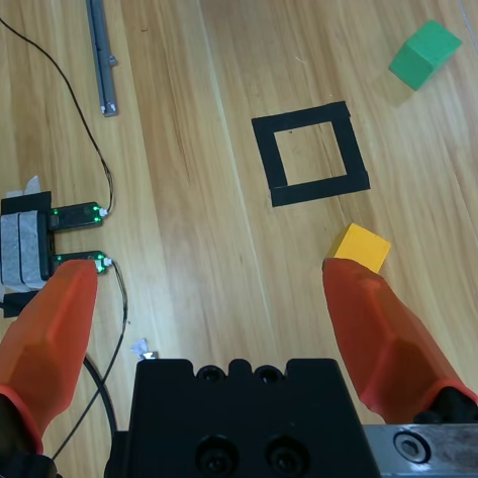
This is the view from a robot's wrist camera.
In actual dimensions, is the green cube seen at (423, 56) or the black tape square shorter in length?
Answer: the green cube
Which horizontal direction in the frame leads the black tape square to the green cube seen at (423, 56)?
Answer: right
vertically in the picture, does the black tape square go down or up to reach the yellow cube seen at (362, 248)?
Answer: down
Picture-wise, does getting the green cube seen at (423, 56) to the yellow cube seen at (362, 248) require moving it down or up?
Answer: down
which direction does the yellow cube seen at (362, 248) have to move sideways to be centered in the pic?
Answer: left
